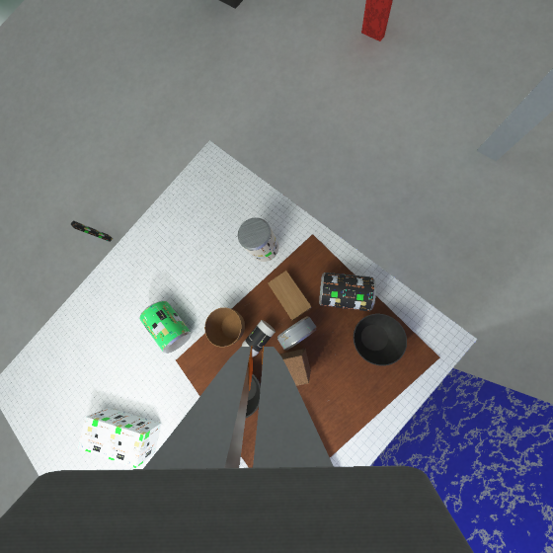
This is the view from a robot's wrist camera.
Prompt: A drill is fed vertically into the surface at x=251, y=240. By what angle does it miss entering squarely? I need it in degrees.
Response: 0°

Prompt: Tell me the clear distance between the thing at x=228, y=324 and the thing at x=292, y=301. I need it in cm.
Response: 9.2cm

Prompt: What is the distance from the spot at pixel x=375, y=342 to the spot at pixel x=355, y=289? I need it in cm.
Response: 13.7cm

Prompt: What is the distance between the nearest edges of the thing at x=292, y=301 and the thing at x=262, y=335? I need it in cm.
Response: 4.7cm

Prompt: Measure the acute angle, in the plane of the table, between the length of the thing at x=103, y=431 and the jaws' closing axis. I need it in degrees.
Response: 10°

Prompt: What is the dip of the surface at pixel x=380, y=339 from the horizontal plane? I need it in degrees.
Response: 0°

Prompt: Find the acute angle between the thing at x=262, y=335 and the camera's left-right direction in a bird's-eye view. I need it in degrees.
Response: 50°

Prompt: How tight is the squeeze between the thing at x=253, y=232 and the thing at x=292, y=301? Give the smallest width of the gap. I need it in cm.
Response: 5.1cm

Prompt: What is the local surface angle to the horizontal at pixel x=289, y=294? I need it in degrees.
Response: 0°

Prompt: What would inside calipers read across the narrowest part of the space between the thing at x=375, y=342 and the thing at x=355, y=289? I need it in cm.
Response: 0.7cm

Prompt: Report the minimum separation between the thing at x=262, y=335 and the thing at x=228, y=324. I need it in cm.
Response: 1.1cm

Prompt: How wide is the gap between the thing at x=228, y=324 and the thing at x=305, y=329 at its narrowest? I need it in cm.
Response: 7.9cm

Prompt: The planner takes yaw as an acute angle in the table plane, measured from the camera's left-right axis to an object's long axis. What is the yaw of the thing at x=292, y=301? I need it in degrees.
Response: 56°

